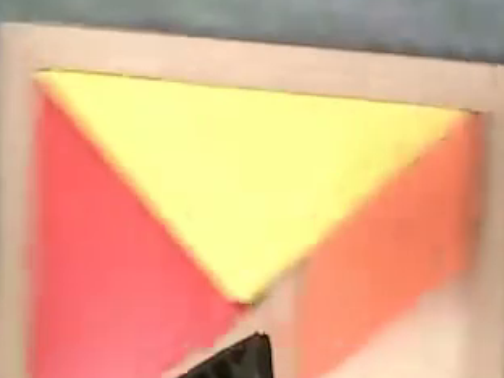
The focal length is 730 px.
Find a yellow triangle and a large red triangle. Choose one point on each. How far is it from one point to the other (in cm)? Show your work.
Yellow triangle: at (249, 175), depth ≈ 16.7 cm
Large red triangle: at (125, 304), depth ≈ 17.0 cm
Gap across the image ≈ 4.2 cm
Depth gap = 17.0 − 16.7 = 0.3 cm
Total distance = √(gap across the image² + depth gap²) = √(4.2² + 0.3²) = 4.2 cm
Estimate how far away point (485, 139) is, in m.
0.17
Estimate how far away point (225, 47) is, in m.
0.17
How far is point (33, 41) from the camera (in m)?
0.17
